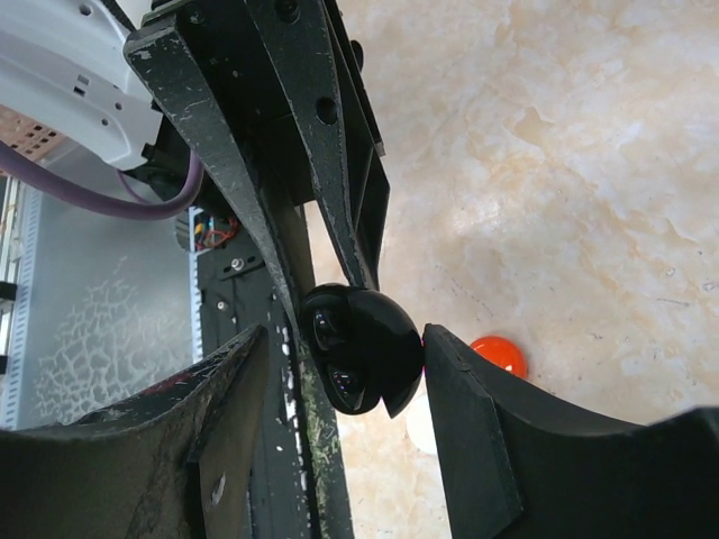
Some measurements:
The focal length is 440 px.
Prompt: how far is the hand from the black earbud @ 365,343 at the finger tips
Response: 0.8cm.

